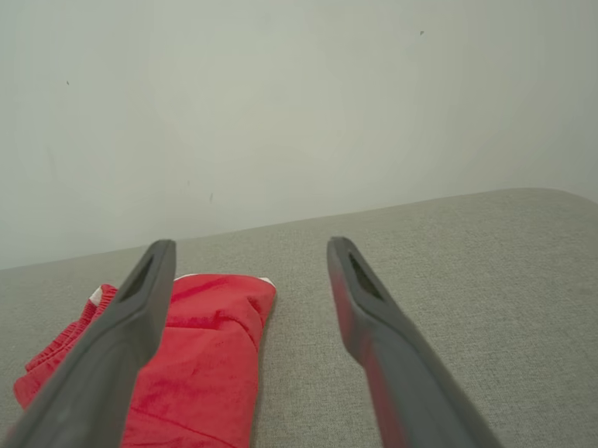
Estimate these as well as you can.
Can you tell how far the spot at [220, 382] is from the camera?
[A] 23 cm
[B] 13 cm
[C] 69 cm
[D] 40 cm
-> A
Is the spot at [321, 59] or the spot at [457, 267] the nearer one?
[A] the spot at [457, 267]
[B] the spot at [321, 59]
-> A
Estimate the distance that separates the spot at [56, 137] and the spot at [321, 59].
[A] 12 cm
[B] 23 cm
[C] 48 cm
[D] 97 cm
-> C
Has the spot at [146, 124] got more than 30 cm of space between it and the camera?
[A] Yes
[B] No
-> A
